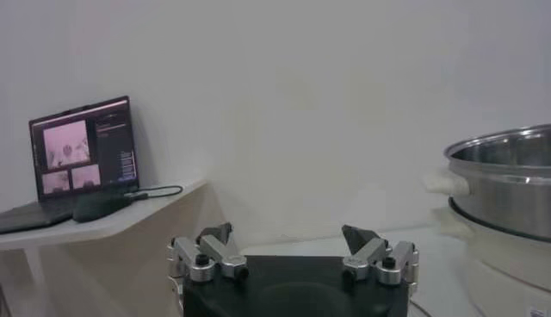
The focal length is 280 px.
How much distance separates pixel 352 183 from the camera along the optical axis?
702 mm

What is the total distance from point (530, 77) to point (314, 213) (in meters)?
0.55

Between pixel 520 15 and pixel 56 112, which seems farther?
pixel 56 112

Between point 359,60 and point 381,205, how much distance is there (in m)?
0.35

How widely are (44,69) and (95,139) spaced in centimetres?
29.2

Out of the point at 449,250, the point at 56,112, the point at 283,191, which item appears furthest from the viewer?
the point at 56,112

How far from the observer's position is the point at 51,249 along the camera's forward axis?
3.076 feet

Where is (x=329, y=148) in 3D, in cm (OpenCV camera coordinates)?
(13.0, -2.7, 70.4)

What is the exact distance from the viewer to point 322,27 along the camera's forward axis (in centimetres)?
67.3

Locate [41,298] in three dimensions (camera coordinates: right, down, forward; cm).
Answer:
(-79.0, 46.5, 94.2)

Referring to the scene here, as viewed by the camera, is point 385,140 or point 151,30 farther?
point 151,30

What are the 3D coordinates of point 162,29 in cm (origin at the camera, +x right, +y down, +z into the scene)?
(-31.0, -35.1, 76.1)

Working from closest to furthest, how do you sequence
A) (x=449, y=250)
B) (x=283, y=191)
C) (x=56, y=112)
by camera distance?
(x=449, y=250)
(x=283, y=191)
(x=56, y=112)

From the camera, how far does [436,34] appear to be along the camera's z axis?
0.62 metres

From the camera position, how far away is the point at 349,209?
0.71 metres

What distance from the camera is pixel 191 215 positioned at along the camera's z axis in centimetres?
80.9

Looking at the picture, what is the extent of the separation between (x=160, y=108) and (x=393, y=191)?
25.78 inches

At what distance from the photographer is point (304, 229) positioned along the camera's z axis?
0.74 m

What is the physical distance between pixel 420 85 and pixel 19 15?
3.810 ft

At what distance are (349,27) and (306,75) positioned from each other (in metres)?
0.14

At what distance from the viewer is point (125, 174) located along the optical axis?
0.79 metres

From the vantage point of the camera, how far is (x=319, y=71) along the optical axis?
68.6 centimetres

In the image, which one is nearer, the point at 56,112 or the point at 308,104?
the point at 308,104
